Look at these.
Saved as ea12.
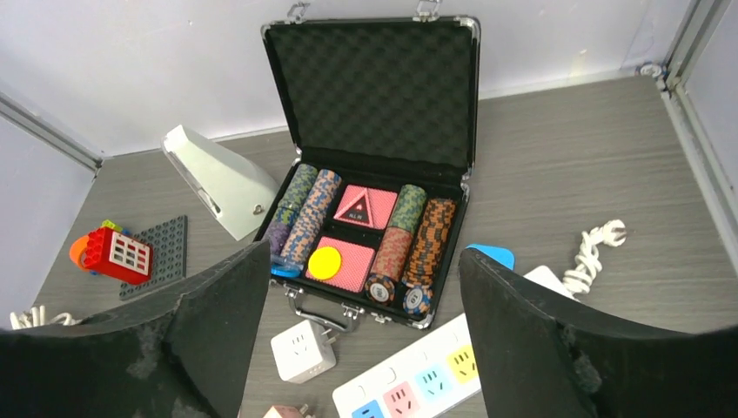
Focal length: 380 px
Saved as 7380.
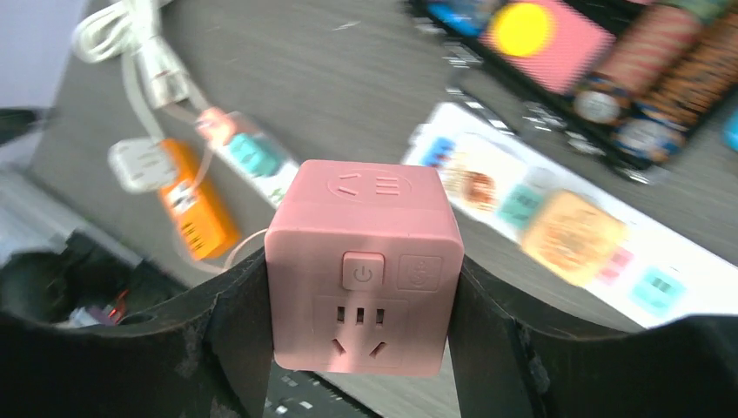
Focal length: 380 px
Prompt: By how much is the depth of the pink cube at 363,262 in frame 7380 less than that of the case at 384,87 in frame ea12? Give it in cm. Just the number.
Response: 39.6

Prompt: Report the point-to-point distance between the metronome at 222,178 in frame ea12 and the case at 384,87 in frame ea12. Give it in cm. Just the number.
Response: 26.9

